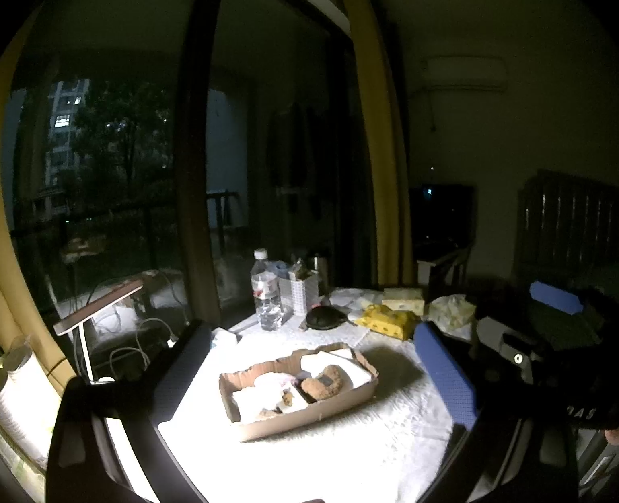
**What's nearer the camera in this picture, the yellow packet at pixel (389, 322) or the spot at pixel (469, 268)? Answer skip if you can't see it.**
The yellow packet at pixel (389, 322)

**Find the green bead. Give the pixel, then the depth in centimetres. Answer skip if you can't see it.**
skip

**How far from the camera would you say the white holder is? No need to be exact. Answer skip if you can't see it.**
Roughly 72 centimeters

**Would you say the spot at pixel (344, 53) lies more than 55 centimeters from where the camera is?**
Yes

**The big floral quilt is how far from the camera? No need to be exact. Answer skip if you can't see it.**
skip

